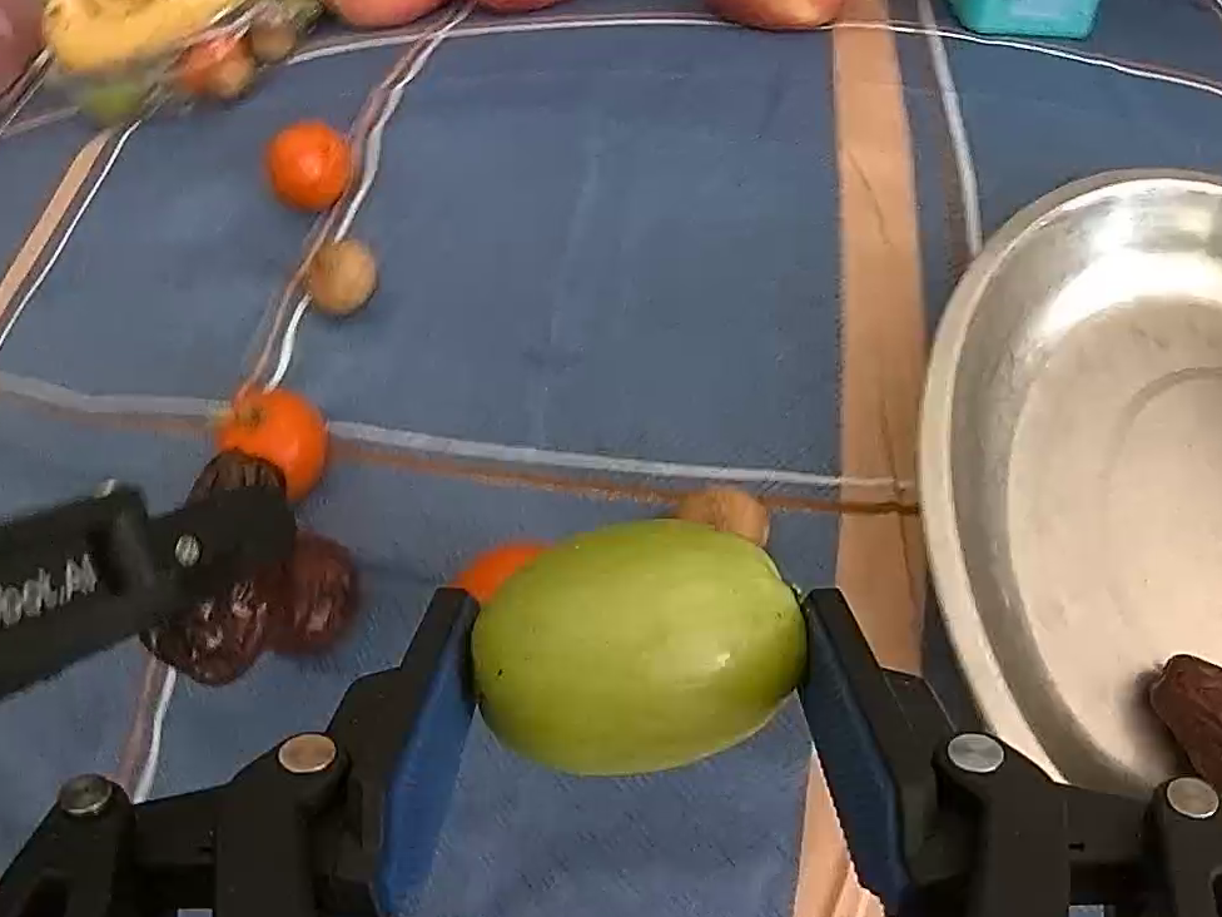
Input: is the green mango at (637, 648) thinner than 0.06 m across
Answer yes or no.
Output: Yes
Input: what depth is the silver plate at
Output: 0.205 m
Input: From where this photo was taken, how far away is the green mango at (637, 648)?
Output: 0.099 m
